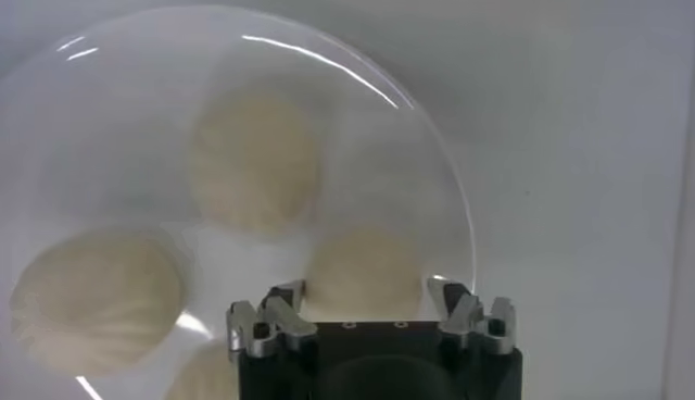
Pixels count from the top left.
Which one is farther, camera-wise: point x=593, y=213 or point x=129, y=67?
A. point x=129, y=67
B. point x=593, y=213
B
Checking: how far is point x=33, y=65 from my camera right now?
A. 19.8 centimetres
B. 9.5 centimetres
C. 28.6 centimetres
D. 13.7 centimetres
A
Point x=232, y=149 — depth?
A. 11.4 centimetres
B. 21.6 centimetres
B
